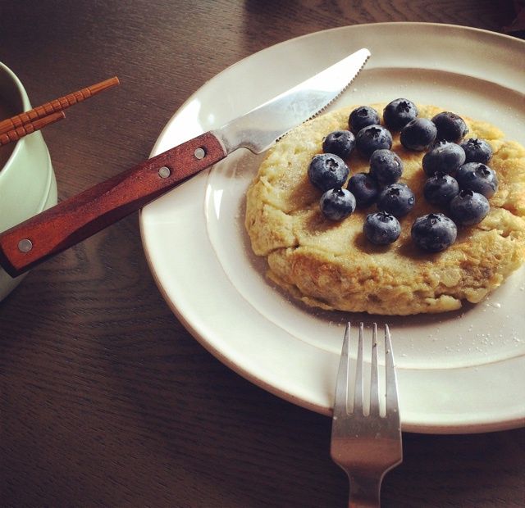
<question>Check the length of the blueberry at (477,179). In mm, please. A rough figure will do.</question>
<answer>17</answer>
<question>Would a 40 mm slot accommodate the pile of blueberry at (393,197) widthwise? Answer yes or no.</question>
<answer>no</answer>
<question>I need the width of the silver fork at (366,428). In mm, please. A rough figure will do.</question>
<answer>22</answer>
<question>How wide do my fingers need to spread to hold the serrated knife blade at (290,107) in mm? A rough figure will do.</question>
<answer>15</answer>
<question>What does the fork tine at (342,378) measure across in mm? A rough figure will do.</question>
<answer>3</answer>
